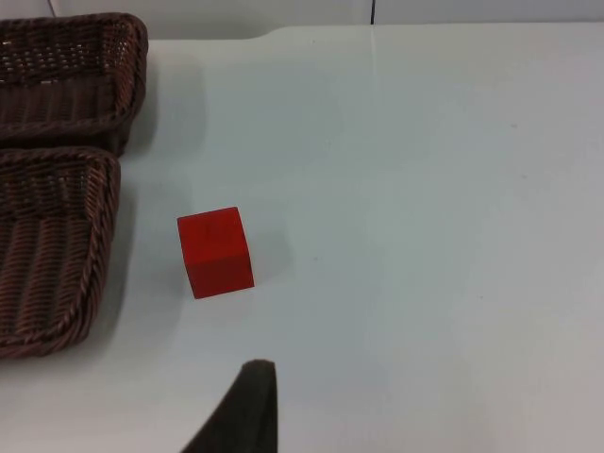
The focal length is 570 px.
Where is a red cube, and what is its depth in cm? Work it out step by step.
Position in the image: (212, 238)
Opposite edges: (207, 213), (223, 292)
Size in pixels = sqrt((223 - 207)^2 + (292 - 213)^2) = 81 px
True size ≈ 6.5 cm
Depth = focal length * true size / size in pixels = 570 * 6.5 / 81 = 45.7 cm
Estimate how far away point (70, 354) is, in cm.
43.5
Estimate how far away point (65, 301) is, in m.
0.45
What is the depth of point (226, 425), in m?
0.09
